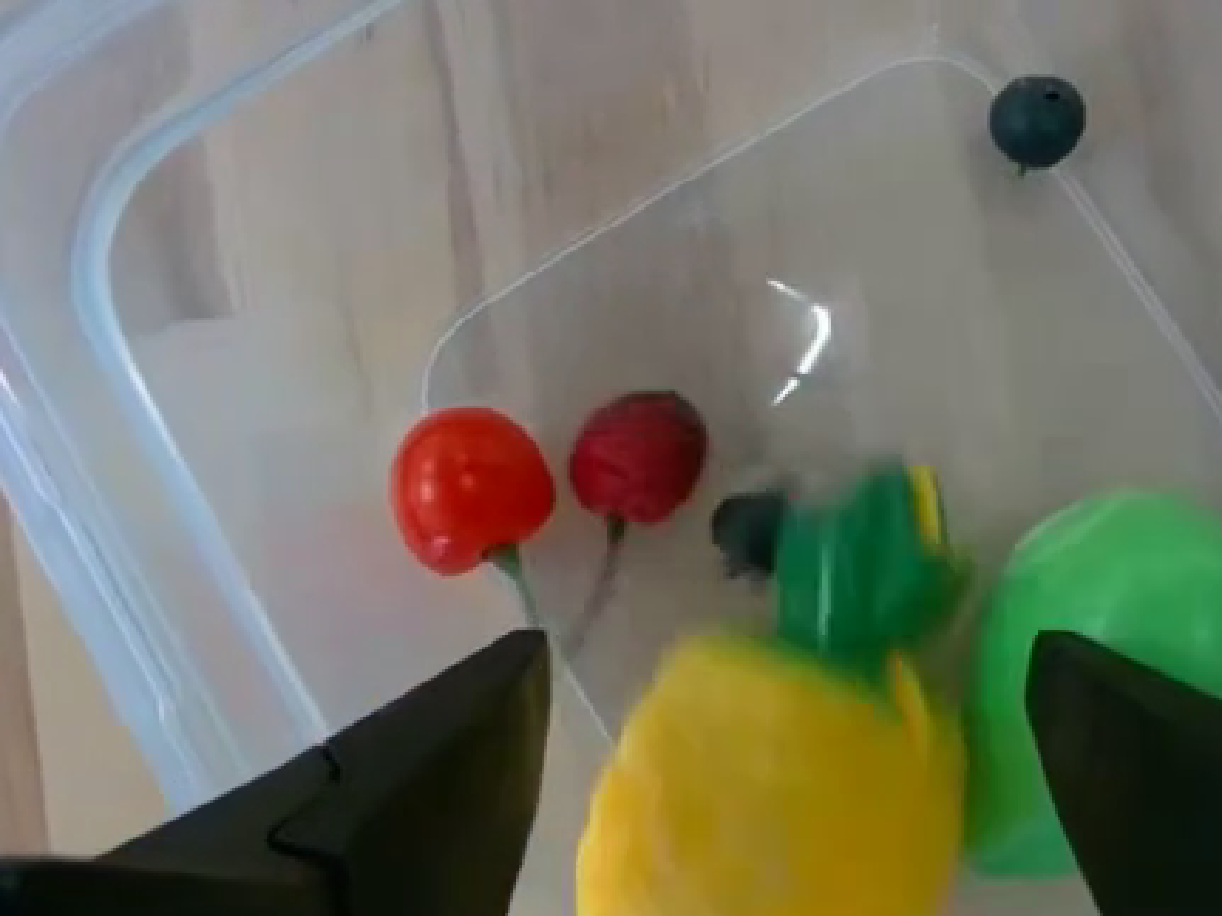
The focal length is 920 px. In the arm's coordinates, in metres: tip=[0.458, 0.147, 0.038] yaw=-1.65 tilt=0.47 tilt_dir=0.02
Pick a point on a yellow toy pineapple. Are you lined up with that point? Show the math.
Yellow toy pineapple: pixel (772, 823)
Where the gripper would land: (809, 676)
Error right in the picture ~ -0.005 m
Error up in the picture ~ -0.017 m
Picture right, in the arm's axes = (cos(yaw), sin(yaw)) = (cos(-1.65), sin(-1.65)) = (-0.079, -0.997)
Picture up, in the arm's axes = (-sin(yaw), cos(yaw)) = (0.997, -0.079)
Move = error right * picture right + error up * picture up = -0.005 * (-0.079, -0.997) + (-0.017) * (0.997, -0.079) = (-0.017, 0.006) m
New position = tip + move = (0.458, 0.147) + (-0.017, 0.006) = (0.441, 0.153) m
Length of the move = sqrt((-0.017)**2 + 0.006**2) = 0.018 m
Lined up (within 0.02 m)? 0.018 < 0.02, so yes
